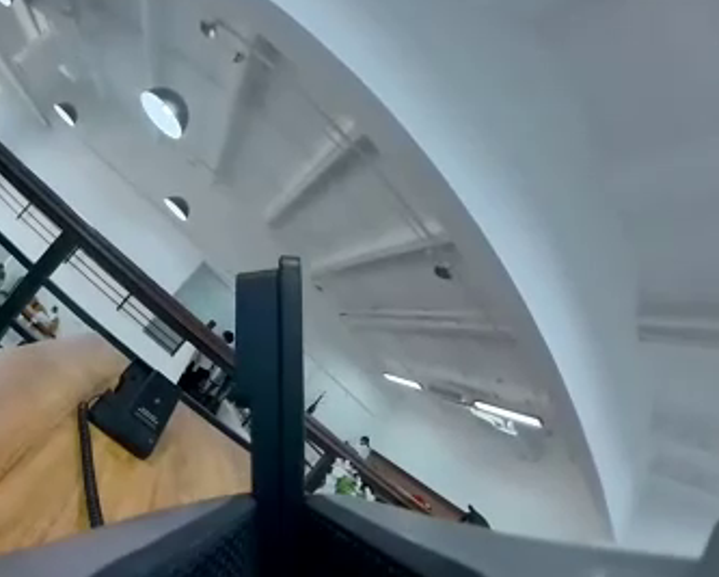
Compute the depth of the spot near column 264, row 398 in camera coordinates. 0.09 meters from the camera.
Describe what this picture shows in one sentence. A tilted view of an indoor space with a white beamed ceiling, hanging lamps, a dark railing, and a black device with a coiled cord on a wooden surface, with a dark upright piece in the foreground.
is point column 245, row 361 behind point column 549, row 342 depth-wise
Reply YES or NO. NO
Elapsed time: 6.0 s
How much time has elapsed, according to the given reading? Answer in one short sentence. The elapsed time is 6.0 s.
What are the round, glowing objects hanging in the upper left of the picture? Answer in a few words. Dome-shaped pendant lights
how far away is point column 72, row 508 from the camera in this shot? It's about 0.19 meters away.
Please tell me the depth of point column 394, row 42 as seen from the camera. About 1.44 meters from the camera.
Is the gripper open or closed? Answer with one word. Closed
